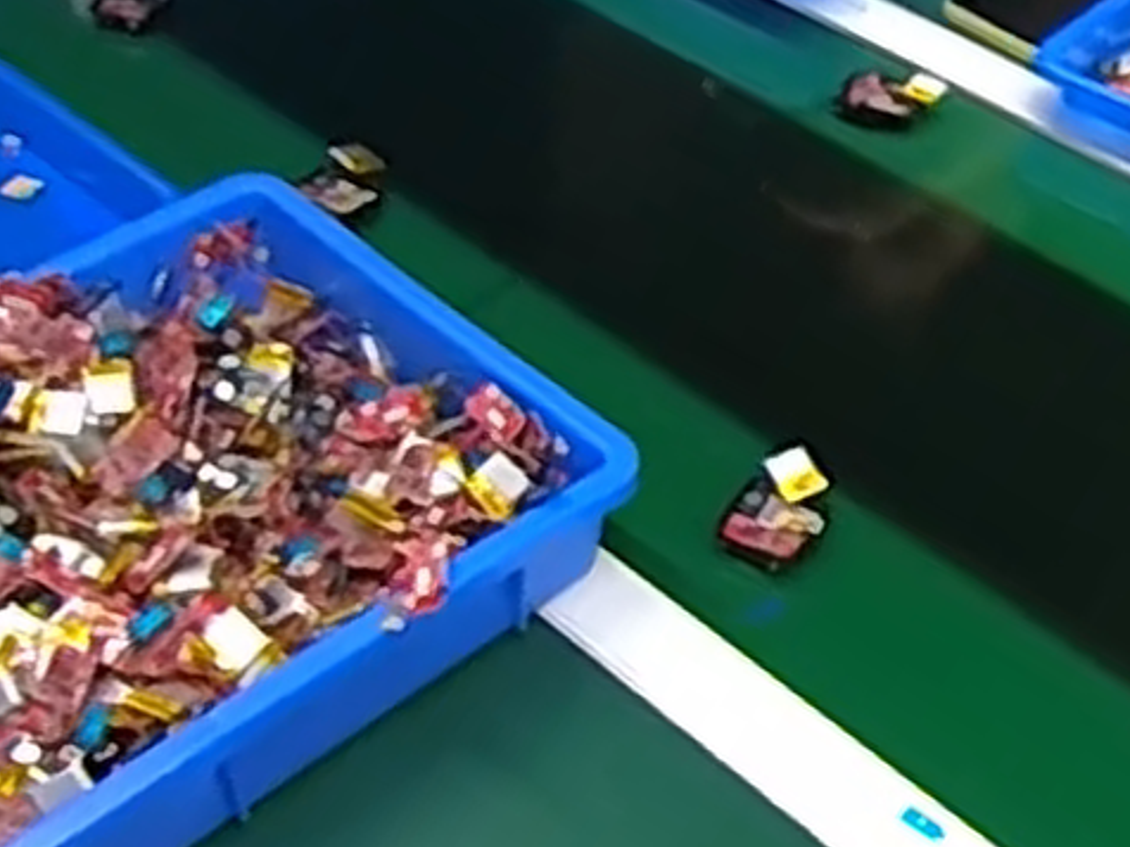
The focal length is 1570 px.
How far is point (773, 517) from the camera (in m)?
0.636
